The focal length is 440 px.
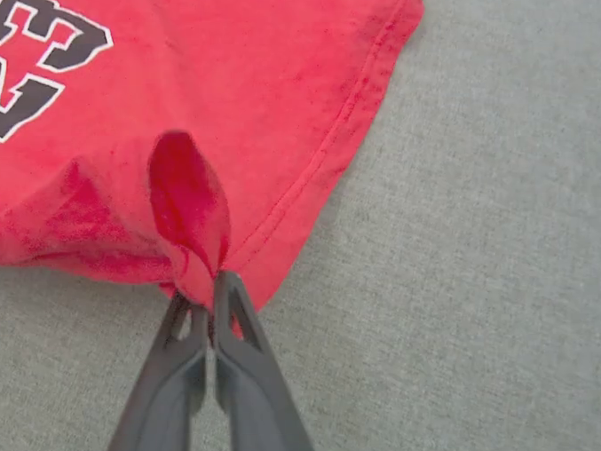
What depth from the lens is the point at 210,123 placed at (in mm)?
212

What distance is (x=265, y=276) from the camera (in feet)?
0.62

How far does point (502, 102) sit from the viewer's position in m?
0.27

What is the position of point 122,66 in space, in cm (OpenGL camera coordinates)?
(-9.1, 8.3, -21.3)

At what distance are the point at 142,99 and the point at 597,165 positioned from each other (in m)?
0.24

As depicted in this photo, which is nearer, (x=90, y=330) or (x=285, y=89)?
(x=90, y=330)

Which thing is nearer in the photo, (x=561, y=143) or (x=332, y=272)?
(x=332, y=272)

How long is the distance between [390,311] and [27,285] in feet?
0.53

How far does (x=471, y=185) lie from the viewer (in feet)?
0.77

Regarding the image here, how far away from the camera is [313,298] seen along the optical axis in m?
0.20

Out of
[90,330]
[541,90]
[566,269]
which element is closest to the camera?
[90,330]

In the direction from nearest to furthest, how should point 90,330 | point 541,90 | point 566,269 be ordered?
point 90,330 < point 566,269 < point 541,90

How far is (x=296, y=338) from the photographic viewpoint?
189 millimetres

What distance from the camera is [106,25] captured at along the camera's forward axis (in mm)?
226

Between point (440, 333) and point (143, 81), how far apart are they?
181mm

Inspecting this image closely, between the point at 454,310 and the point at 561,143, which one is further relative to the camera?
the point at 561,143

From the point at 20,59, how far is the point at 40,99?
0.03 m

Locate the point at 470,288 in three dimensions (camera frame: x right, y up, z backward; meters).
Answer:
(0.073, -0.028, -0.211)

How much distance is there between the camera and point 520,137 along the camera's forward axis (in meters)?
0.26

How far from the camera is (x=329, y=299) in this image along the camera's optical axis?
197mm

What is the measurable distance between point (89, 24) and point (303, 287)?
0.606ft

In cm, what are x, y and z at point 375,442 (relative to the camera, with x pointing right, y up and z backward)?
(2.9, -8.6, -18.1)
